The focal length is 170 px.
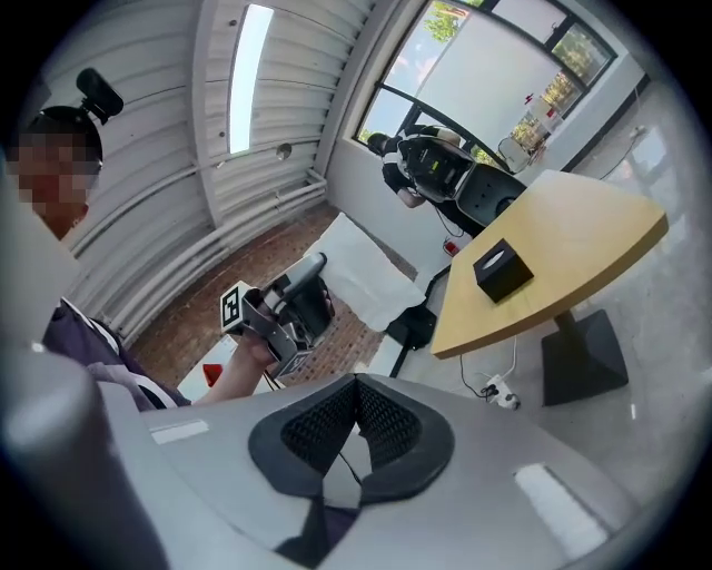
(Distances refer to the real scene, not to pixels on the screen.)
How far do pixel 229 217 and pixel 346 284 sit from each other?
240.7 centimetres

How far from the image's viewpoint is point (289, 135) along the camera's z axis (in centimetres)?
162.0

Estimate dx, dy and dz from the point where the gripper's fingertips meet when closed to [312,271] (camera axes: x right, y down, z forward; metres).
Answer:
(-0.058, -0.076, 0.130)

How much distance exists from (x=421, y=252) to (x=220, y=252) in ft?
9.445

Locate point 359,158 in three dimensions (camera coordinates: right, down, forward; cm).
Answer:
(4.3, -194.3, 218.3)

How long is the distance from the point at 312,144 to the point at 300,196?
2.751ft

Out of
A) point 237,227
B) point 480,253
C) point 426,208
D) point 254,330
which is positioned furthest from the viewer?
point 426,208

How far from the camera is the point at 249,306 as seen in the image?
0.689 ft

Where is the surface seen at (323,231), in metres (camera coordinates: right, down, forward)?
(-0.530, -0.879, 2.533)

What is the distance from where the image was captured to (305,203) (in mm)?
2484

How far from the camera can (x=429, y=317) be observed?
6.338 feet

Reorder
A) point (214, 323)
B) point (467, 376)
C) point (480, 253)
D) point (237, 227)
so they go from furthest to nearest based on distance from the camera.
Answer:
point (237, 227)
point (214, 323)
point (467, 376)
point (480, 253)

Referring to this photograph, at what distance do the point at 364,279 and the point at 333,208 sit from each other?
3040mm

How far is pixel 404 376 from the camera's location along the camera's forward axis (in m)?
1.691

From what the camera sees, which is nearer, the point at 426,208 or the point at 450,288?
the point at 450,288

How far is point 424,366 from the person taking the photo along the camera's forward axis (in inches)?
60.44

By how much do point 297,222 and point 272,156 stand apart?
3.296ft

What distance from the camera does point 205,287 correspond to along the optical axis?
151.0cm

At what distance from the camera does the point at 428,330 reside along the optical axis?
183.8 centimetres

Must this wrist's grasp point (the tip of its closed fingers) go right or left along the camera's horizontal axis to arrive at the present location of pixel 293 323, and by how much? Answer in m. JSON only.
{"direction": "left", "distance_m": 0.082}

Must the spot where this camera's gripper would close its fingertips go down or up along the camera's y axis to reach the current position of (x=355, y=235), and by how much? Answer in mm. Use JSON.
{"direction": "up", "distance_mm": 128}

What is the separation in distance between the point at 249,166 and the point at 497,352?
2.932 metres

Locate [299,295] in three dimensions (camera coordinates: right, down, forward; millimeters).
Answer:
(-88, 13, 252)

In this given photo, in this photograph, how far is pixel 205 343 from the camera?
1.284 meters

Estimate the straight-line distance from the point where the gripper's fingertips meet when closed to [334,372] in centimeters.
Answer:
179.2

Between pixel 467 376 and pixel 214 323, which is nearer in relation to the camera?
pixel 467 376

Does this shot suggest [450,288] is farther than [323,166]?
No
